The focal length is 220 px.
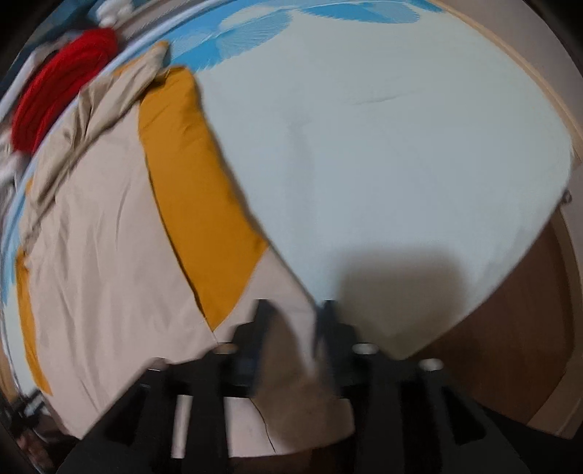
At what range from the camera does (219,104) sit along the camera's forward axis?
0.671ft

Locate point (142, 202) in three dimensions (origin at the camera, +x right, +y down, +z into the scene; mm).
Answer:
(-146, -42, 181)

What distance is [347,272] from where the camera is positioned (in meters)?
0.15

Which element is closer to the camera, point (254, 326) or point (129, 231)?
point (254, 326)

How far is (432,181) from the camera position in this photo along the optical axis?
0.511 feet

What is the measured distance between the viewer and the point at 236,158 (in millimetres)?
185

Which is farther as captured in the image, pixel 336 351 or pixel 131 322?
pixel 131 322

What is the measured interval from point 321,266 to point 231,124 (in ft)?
0.54

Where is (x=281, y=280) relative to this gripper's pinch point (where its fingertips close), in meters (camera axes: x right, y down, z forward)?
(-0.008, -0.013, 0.019)

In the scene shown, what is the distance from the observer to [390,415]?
4.6cm

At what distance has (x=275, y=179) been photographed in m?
0.17

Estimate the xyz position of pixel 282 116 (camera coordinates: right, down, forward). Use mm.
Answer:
(-10, -124, 190)

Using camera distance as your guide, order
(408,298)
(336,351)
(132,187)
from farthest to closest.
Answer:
(132,187) → (408,298) → (336,351)

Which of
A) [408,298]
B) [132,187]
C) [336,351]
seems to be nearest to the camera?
[336,351]

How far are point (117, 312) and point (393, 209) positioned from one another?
0.839ft

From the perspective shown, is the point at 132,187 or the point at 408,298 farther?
the point at 132,187

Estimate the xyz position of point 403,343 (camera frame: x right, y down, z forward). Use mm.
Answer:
(78, 69, 134)

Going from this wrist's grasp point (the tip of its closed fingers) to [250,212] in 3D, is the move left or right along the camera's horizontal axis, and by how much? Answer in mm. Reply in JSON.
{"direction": "left", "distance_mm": 33}

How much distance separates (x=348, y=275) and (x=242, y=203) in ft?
0.32

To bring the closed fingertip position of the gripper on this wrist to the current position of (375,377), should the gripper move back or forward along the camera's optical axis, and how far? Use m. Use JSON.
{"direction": "back", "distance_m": 0.067}

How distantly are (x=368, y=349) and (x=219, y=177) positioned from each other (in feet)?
0.51

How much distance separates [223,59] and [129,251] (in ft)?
0.92

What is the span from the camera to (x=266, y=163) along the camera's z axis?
17.9 cm

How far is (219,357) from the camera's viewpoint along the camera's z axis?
7.3cm

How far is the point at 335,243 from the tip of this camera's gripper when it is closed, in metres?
0.06

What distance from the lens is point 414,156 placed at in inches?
6.37

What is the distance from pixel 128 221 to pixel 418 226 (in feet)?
0.85
